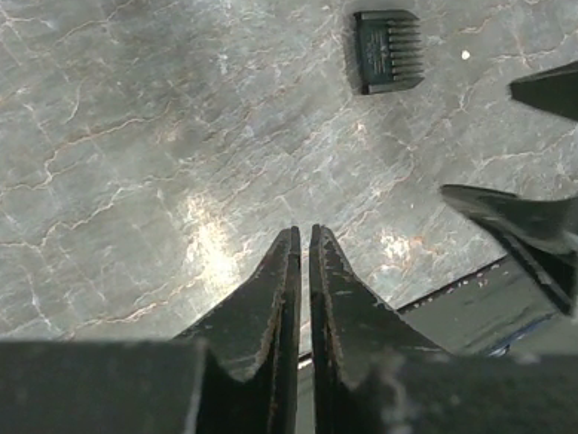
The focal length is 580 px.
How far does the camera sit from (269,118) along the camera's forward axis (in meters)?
0.327

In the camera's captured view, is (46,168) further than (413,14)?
No

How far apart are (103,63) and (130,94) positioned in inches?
0.77

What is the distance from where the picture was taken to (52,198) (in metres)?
0.283

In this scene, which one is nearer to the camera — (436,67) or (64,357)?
(64,357)

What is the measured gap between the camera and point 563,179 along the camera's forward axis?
44.6 centimetres

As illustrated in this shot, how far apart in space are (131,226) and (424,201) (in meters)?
0.190

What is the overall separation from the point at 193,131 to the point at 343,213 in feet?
0.350

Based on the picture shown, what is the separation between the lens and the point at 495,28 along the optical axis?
0.394 meters

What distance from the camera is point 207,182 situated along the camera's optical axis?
316 millimetres

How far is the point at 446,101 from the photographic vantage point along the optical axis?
38.2 centimetres

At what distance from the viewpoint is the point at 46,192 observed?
28.1 cm

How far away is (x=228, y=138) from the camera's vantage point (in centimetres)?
31.8

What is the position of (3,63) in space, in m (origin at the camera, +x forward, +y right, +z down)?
(0.264, -0.130, -0.070)

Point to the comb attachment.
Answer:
[388, 51]

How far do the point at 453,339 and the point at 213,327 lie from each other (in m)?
0.355

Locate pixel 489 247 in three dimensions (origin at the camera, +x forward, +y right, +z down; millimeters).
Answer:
(418, 145, 22)

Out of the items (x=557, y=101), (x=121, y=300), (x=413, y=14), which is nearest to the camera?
(x=557, y=101)
